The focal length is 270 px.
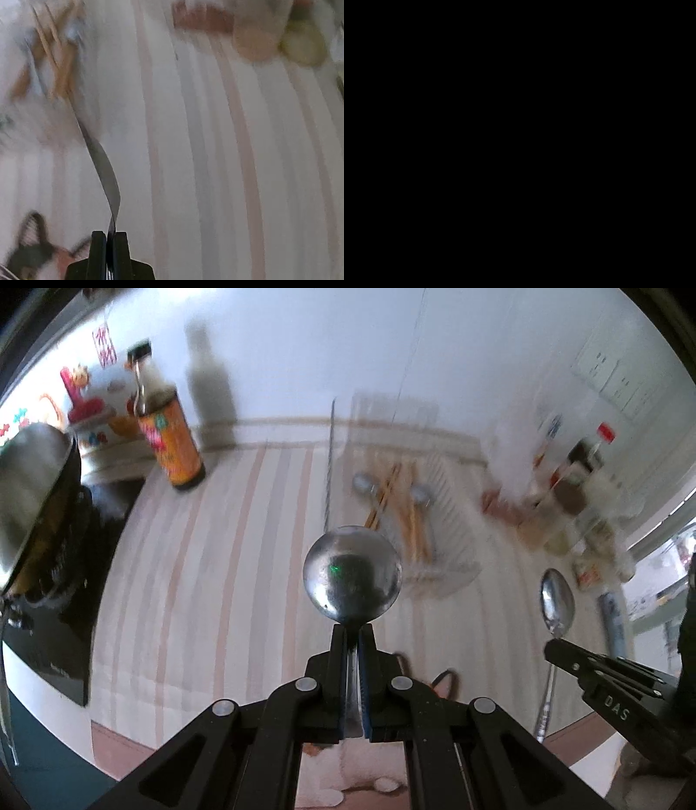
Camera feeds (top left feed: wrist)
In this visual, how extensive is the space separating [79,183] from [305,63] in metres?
0.278

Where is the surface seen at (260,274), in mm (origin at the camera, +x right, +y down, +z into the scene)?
(81, 109, 202)

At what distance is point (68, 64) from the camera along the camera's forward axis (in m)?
0.283

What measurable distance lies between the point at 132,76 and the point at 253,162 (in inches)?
5.83

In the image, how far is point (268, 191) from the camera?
9.00 inches

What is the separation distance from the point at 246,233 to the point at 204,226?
1.51 inches

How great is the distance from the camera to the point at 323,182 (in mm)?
231

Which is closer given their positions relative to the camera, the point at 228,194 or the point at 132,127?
the point at 228,194

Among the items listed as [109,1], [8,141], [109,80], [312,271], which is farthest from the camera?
[109,1]

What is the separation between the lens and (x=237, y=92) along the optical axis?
0.266m

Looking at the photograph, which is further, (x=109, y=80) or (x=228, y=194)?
(x=109, y=80)

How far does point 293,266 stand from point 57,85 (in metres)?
0.296

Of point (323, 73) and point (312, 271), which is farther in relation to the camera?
point (323, 73)

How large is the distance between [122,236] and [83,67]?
0.756 feet

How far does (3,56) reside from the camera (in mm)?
297

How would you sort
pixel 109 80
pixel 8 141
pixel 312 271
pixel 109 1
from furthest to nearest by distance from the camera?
pixel 109 1, pixel 109 80, pixel 8 141, pixel 312 271

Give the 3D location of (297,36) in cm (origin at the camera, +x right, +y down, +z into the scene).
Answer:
(15.9, -12.7, 29.0)

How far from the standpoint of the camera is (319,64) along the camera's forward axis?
0.280 meters

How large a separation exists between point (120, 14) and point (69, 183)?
0.717ft

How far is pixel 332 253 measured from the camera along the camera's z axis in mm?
206

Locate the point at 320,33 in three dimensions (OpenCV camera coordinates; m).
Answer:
(0.195, -0.135, 0.287)

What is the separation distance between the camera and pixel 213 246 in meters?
0.212

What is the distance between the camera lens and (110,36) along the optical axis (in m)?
0.298
